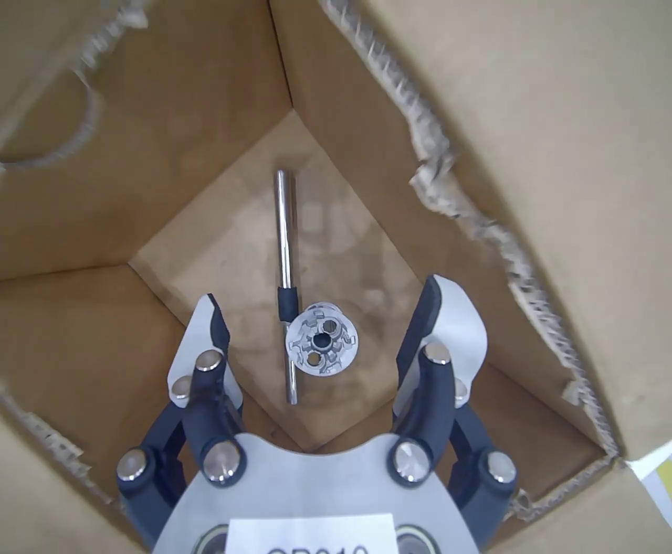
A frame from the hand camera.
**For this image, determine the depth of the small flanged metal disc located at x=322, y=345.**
about 21.5cm

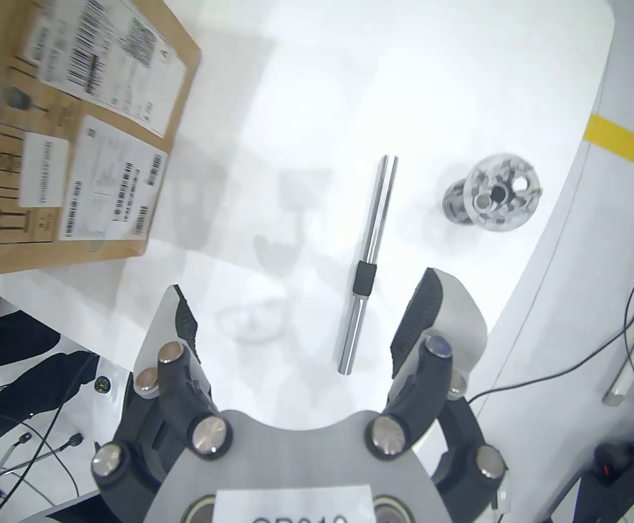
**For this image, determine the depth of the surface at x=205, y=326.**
about 28.6cm

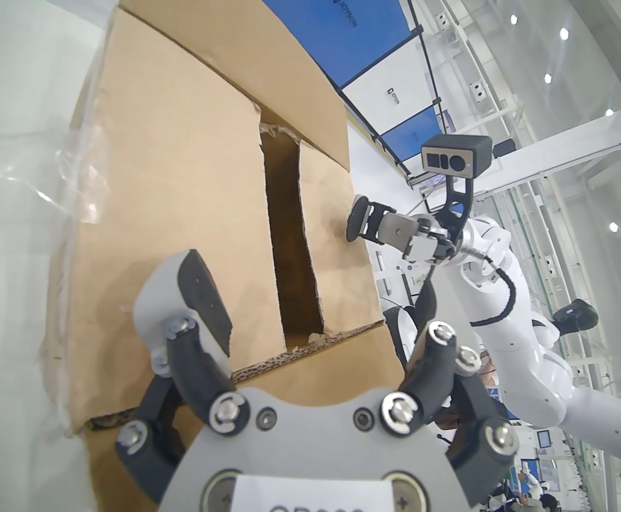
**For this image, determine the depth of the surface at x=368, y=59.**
about 247.5cm

